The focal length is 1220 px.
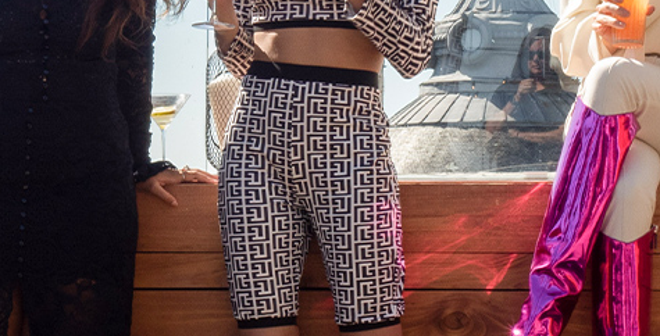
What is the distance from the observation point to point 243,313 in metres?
2.56

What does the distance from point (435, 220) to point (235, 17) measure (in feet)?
2.28

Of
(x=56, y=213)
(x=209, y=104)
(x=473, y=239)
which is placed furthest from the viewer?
(x=209, y=104)

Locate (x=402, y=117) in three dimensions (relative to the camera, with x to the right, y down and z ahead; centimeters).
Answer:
(20, -15, 348)

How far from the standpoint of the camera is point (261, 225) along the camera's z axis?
2.53 meters

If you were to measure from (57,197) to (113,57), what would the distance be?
0.34 metres

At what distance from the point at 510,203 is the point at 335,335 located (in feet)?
1.73

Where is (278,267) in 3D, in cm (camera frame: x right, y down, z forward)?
(-11, 21, 254)

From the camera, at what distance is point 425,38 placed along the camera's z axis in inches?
99.3

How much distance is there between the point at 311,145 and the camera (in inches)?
98.8

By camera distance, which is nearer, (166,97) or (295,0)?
(295,0)

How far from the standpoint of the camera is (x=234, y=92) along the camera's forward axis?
3548 mm

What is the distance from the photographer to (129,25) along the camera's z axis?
104 inches

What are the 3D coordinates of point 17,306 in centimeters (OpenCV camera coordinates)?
(-66, 29, 256)

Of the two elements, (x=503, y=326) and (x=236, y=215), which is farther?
(x=503, y=326)

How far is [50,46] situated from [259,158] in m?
0.49

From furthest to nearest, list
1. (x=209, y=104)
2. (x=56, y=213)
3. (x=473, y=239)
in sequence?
(x=209, y=104), (x=473, y=239), (x=56, y=213)

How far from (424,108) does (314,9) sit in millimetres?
1294

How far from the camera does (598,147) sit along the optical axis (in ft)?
9.00

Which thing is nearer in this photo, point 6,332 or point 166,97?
point 6,332

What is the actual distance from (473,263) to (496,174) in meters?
0.46

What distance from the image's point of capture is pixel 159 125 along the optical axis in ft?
11.3

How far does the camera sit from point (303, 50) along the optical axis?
2549mm
